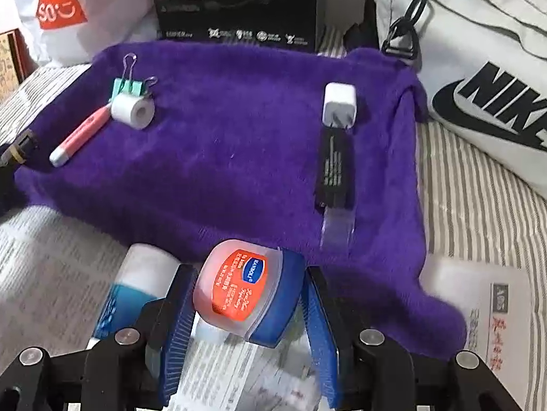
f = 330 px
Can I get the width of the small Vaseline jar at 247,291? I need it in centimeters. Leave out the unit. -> 3.5
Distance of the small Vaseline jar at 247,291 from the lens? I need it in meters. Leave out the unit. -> 0.106
